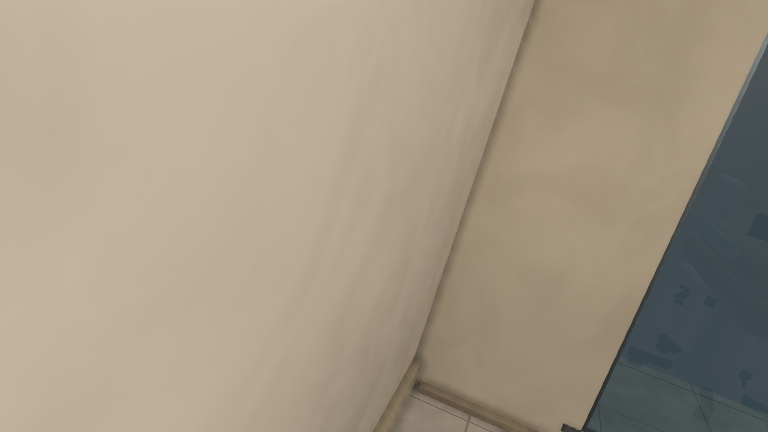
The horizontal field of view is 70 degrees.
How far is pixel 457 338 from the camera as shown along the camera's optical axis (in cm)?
241.6

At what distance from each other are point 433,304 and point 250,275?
6.441 feet

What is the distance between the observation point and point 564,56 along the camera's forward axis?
203.9cm

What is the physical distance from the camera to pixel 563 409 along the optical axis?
2337 millimetres

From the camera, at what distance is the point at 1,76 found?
0.220 metres

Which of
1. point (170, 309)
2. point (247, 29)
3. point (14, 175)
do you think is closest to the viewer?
point (14, 175)

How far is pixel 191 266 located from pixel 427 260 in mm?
1350

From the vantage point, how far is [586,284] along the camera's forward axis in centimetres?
219.4

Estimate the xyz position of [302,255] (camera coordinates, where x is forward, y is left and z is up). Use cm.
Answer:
(62.7, 9.3, -4.5)

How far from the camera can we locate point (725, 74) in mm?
1896

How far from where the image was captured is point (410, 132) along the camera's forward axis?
35.93 inches

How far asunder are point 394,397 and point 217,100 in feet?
6.509

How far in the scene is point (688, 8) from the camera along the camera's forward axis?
1887 millimetres

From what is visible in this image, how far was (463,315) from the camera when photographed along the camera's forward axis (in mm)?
2384

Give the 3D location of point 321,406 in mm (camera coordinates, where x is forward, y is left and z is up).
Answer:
(1004, 115, -349)

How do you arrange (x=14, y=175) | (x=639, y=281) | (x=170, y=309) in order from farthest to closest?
(x=639, y=281) > (x=170, y=309) > (x=14, y=175)

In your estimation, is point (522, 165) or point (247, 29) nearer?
point (247, 29)

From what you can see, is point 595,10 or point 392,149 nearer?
point 392,149

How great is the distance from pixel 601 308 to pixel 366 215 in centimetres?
167.6

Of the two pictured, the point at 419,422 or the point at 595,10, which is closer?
the point at 595,10

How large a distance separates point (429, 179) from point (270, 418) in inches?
26.50

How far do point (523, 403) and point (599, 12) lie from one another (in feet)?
5.296

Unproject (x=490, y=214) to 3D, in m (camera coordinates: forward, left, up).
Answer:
(2.252, -0.438, 0.006)
